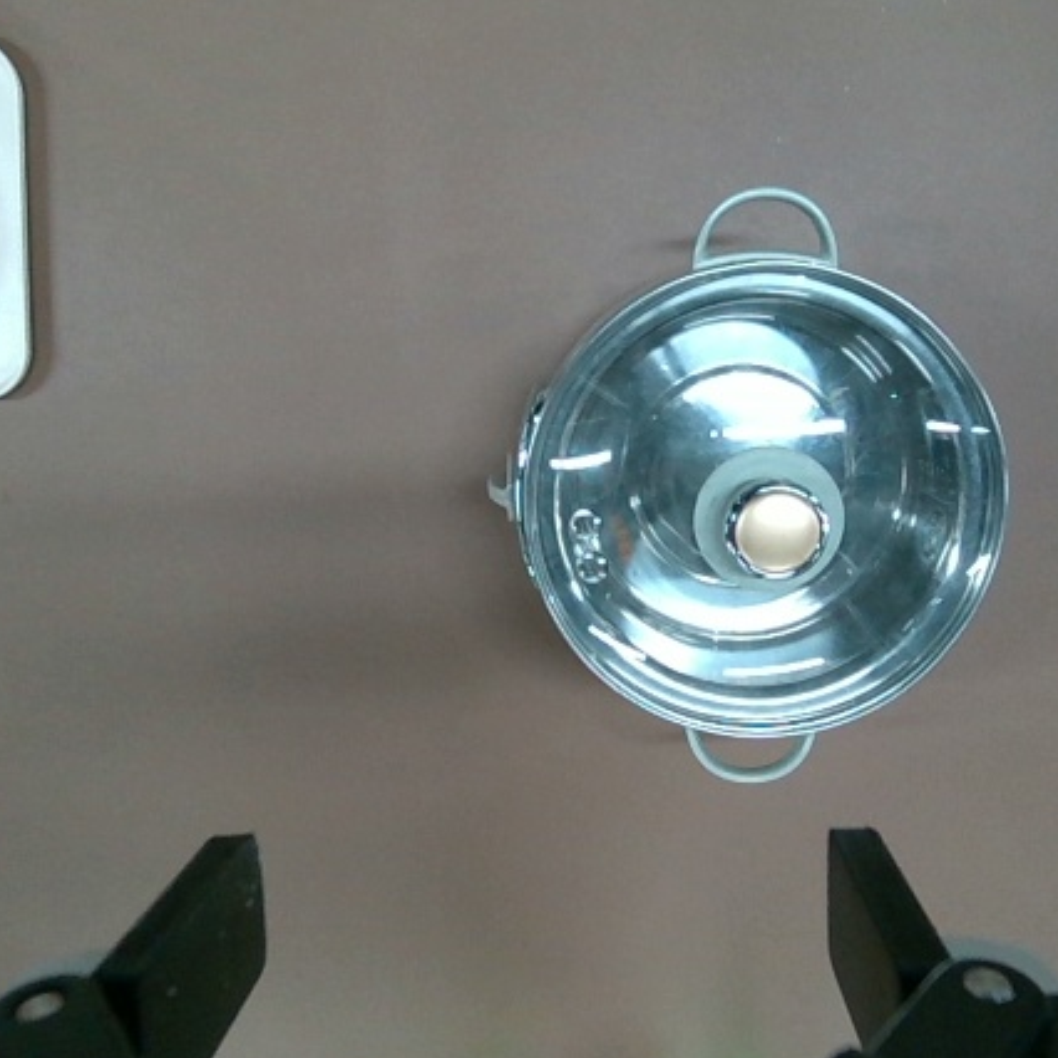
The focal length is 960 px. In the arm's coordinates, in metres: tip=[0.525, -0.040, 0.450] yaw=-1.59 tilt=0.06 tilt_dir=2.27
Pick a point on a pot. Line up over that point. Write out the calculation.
Pot: at (756, 488)
Where the gripper would land: (610, 521)
Offset right in the picture ≈ 0.067 m
Offset up in the picture ≈ 0.022 m
Picture right, in the arm's axes = (cos(yaw), sin(yaw)) = (cos(-1.59), sin(-1.59)) = (-0.019, -1.000)
Picture up, in the arm's axes = (-sin(yaw), cos(yaw)) = (1.000, -0.019)
Move = offset right * picture right + offset up * picture up = 0.067 * (-0.019, -1.000) + 0.022 * (1.000, -0.019) = (0.021, -0.067) m
New position = tip + move = (0.525, -0.040) + (0.021, -0.067) = (0.546, -0.107) m
Distance to move = sqrt(0.021^2 + (-0.067)^2) = 0.070 m
Lined up before moving (within 0.02 m)? 0.070 >= 0.02, so no
